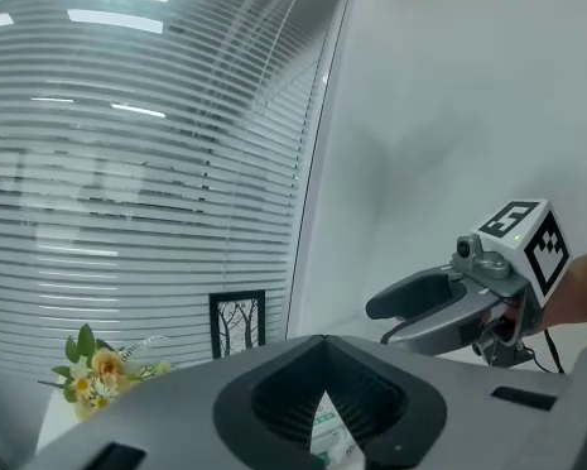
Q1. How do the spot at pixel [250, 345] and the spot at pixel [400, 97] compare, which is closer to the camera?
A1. The spot at pixel [250, 345]

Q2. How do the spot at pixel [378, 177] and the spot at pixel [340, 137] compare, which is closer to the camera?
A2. The spot at pixel [340, 137]

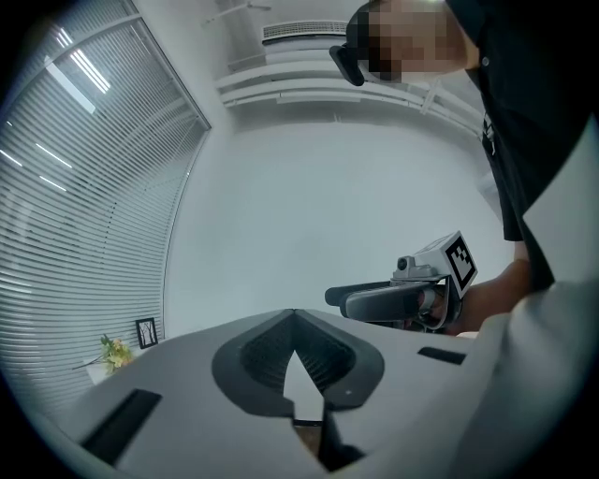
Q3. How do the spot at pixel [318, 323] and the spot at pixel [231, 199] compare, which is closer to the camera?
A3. The spot at pixel [318, 323]

